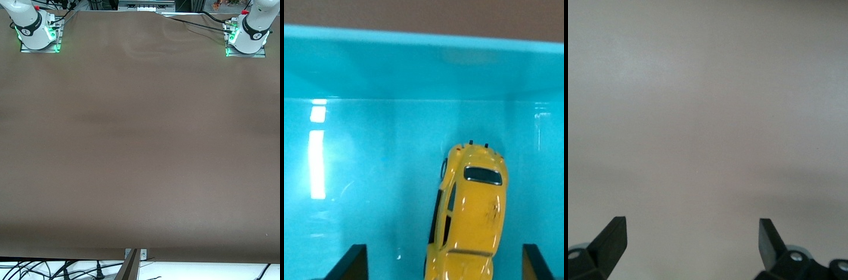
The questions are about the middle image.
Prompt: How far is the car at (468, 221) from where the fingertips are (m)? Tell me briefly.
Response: The car at (468, 221) is located 0.026 meters from the end effector's fingertips.

